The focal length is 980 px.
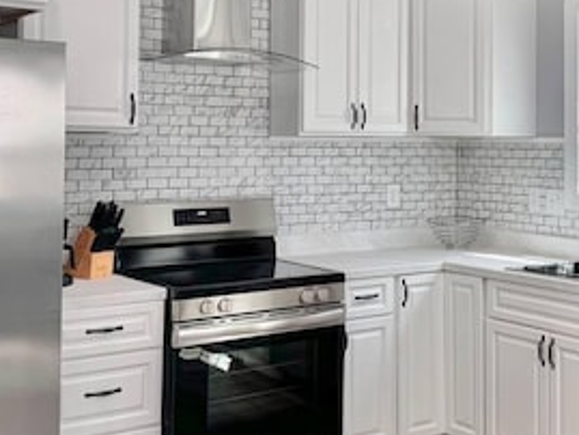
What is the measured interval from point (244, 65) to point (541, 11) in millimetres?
1509

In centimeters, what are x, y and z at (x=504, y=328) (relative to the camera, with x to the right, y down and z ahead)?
(93, 48, 422)

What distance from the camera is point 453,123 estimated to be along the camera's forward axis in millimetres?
4676

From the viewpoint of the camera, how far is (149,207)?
433 cm

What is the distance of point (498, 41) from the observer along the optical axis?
4.61m

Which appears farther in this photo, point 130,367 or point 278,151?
point 278,151

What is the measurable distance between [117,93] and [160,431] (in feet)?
4.25

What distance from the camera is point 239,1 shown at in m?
4.25

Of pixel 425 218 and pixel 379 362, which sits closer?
pixel 379 362

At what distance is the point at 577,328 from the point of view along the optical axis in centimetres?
384

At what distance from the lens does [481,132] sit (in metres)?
4.61

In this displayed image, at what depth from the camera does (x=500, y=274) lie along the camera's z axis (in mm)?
4207

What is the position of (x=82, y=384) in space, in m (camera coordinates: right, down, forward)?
(-0.71, 0.58, 3.65)

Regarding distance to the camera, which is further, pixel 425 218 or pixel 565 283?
pixel 425 218

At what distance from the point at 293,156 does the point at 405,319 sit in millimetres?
969

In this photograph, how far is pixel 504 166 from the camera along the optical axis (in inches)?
198

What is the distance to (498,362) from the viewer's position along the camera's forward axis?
4.27 meters

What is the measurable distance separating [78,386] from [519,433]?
1813mm

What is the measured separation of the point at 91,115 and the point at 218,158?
2.67 ft

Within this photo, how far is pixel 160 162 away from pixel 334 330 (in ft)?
3.50

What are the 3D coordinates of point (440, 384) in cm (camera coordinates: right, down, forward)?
(69, 76, 455)
